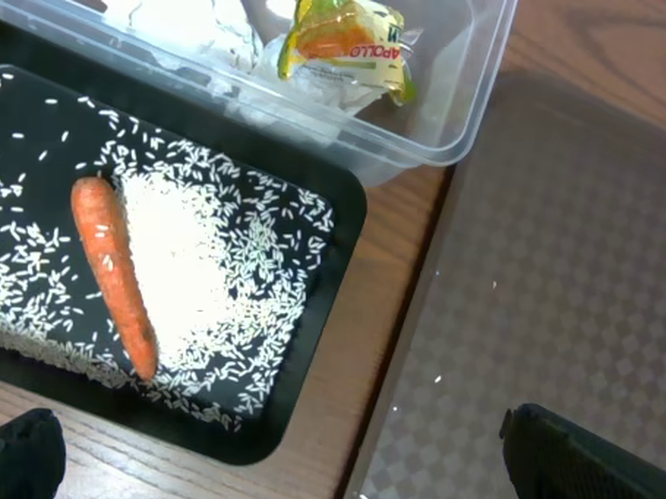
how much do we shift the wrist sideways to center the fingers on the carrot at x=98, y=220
107 mm to the left, approximately.
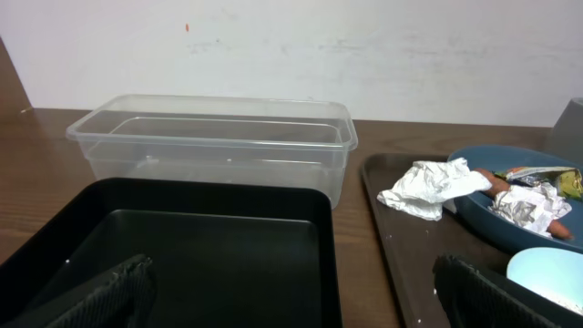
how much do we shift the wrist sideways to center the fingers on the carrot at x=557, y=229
296 mm to the right, approximately.
